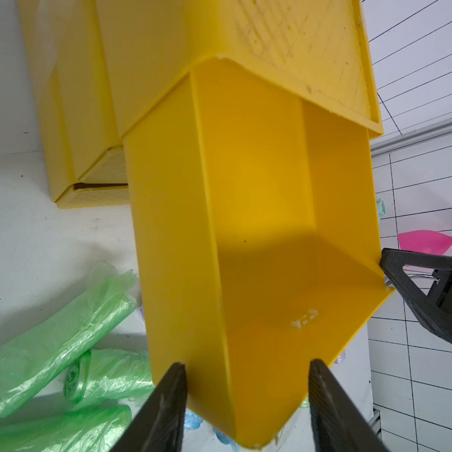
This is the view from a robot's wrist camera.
lateral correction for the green roll at [30, 360]: left by 146 mm
forward gripper travel left to the green roll at [30, 360]: 55 mm
